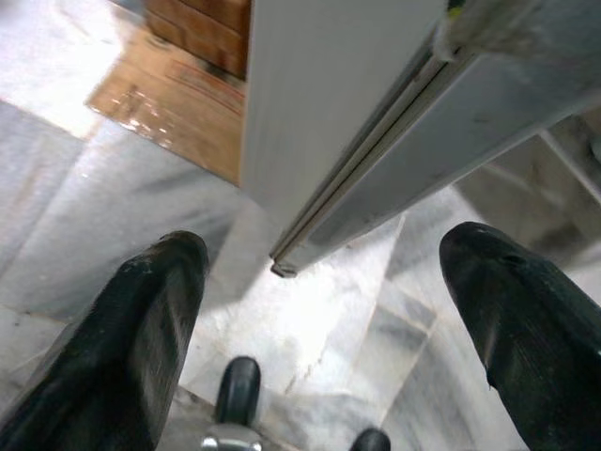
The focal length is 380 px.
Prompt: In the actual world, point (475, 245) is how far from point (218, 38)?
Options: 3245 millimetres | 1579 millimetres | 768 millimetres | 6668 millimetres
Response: 768 millimetres

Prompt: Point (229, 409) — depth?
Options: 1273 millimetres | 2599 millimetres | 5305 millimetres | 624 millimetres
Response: 624 millimetres

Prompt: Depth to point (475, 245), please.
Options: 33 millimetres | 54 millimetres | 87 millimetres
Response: 87 millimetres

